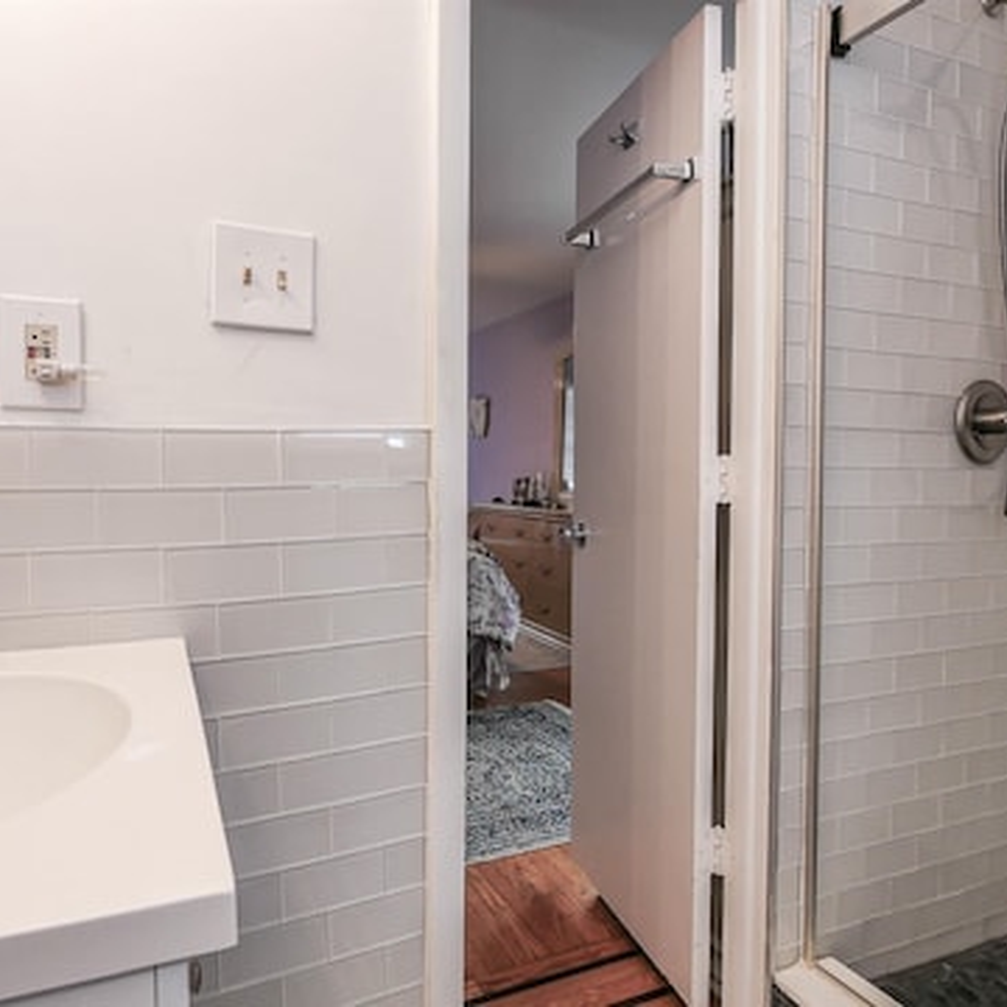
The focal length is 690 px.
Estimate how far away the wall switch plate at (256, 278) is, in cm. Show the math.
Endpoints: (263, 227), (263, 330)
Actual span ~ 14.5 cm
Apparent span = 330 - 227 = 103 px
Depth = focal length * actual span / apparent span = 690 * 14.5 / 103 = 97.1 cm
